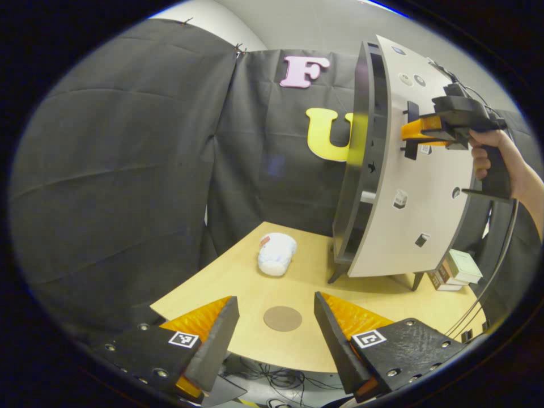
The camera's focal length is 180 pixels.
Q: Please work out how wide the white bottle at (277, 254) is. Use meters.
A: 0.119m
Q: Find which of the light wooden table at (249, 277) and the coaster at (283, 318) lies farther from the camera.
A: The light wooden table
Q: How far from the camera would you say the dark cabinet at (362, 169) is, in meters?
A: 0.423m
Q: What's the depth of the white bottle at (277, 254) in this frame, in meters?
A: 0.590m
